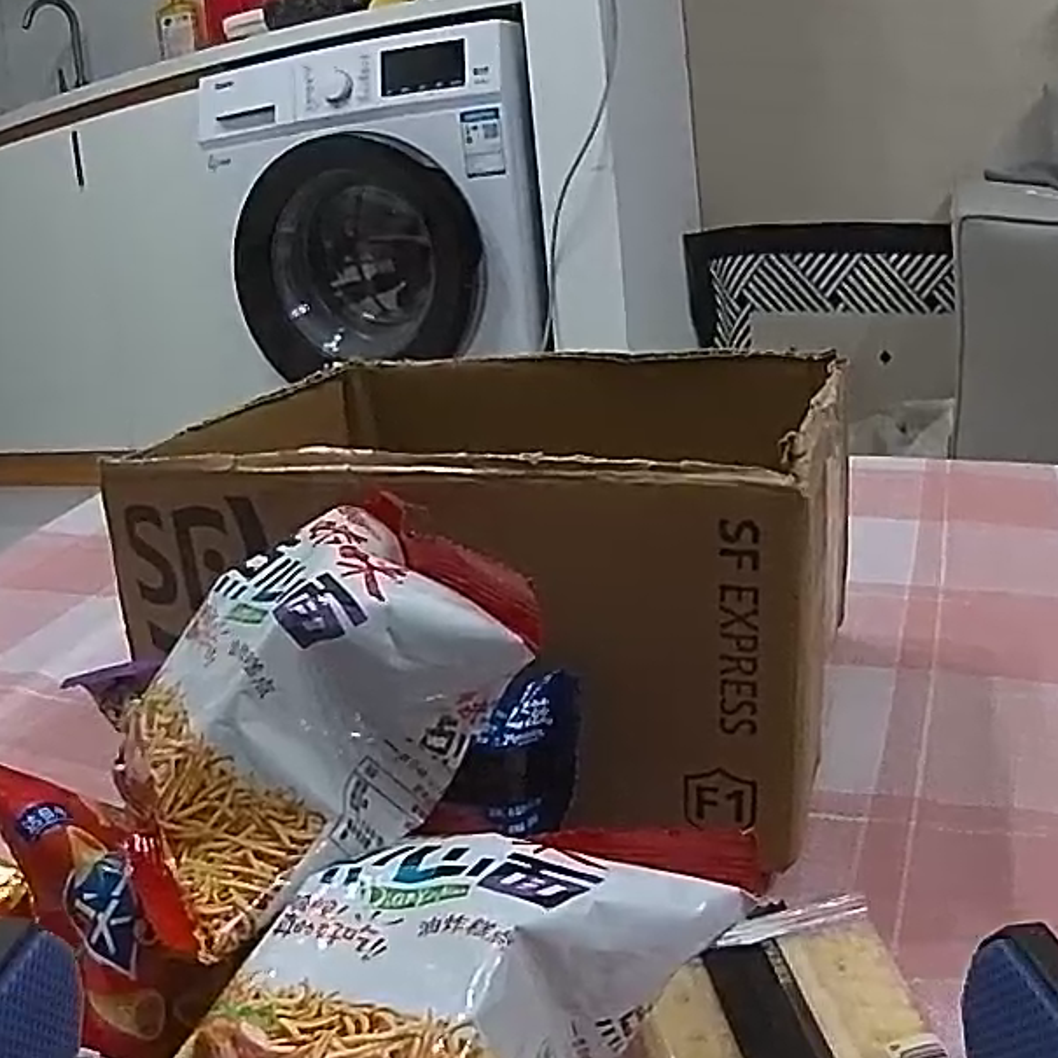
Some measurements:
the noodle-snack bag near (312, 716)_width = 7 centimetres
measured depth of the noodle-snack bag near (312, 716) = 21 centimetres
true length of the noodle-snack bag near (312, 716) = 10 centimetres
